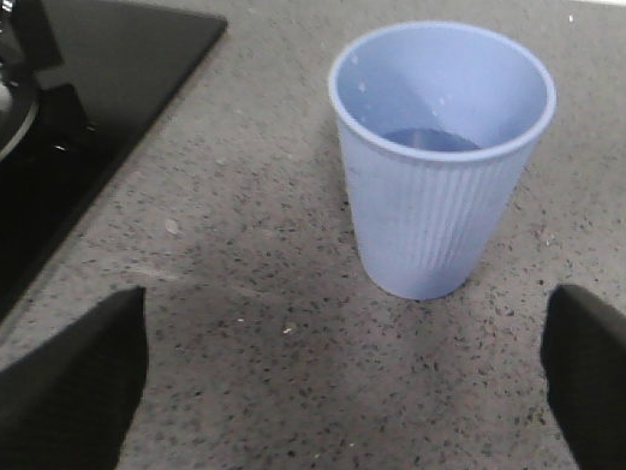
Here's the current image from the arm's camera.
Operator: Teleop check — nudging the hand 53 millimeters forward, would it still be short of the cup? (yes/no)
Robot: yes
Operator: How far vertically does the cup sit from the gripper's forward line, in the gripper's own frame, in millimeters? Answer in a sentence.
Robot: Move 8 millimeters up.
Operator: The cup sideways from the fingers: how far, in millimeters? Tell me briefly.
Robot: Should be 28 millimeters to the right.
